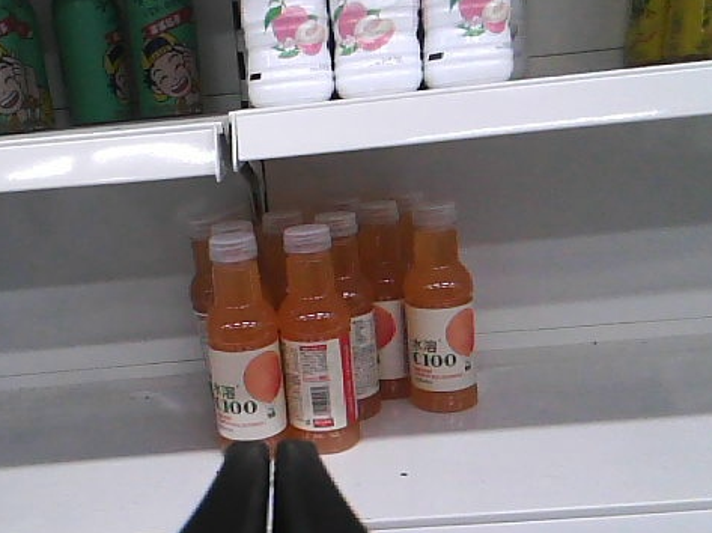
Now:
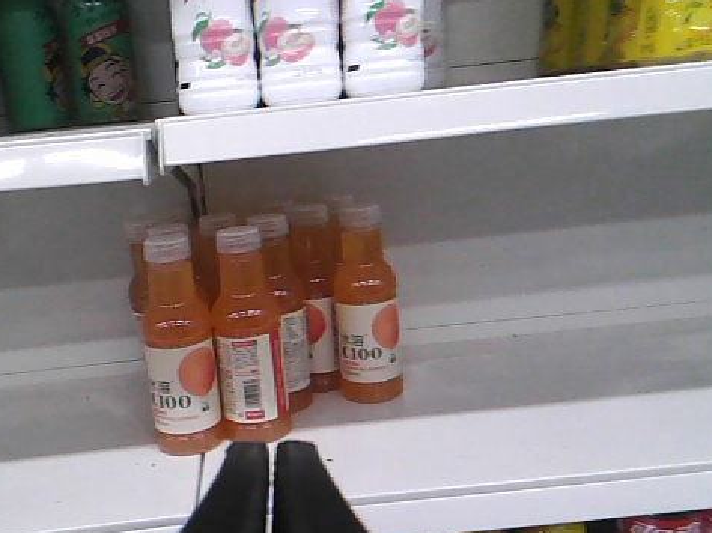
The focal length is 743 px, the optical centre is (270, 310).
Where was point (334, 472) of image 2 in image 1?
[407, 487]
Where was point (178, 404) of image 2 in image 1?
[243, 409]
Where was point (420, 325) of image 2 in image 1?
[497, 331]
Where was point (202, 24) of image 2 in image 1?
[275, 11]
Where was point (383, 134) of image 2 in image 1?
[473, 126]
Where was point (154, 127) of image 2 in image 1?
[226, 119]
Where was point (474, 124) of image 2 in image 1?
[576, 114]
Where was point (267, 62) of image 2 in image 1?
[342, 51]
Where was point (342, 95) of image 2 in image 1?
[422, 86]
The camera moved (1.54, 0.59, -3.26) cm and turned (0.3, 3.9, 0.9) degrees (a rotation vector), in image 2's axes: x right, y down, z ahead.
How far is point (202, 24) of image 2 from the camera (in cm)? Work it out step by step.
Match in image 1: (275, 11)
Lens distortion: small
Corrected for the turn = (275, 11) rotated by (-0.3, -3.9, -0.9) degrees = (220, 15)
Disparity in x = 220 - 202 = 18 px
Pixels from centre = 220 - 270 = -50 px
Depth = (focal length · move right - pixels from centre · move ahead) / disparity = (743 · 1.54 - (-50) · (-3.26)) / 18 = (1144.22 - 163) / 18 = 981.22 / 18 = 54.5 cm
